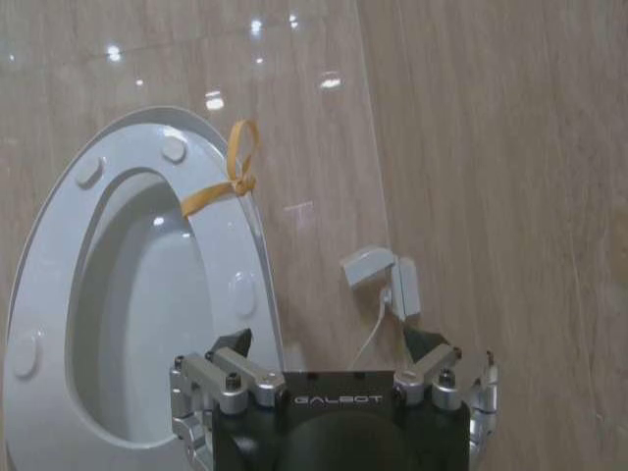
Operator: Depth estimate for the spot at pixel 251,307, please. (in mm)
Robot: 407 millimetres
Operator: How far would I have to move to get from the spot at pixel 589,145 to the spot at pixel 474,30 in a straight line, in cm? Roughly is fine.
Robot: 20 centimetres
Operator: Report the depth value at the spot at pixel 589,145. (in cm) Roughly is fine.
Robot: 27 centimetres
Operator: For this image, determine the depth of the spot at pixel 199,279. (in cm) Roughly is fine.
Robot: 53 centimetres
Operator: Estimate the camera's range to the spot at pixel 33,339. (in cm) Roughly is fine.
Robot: 40 centimetres
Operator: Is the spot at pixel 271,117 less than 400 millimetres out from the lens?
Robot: No
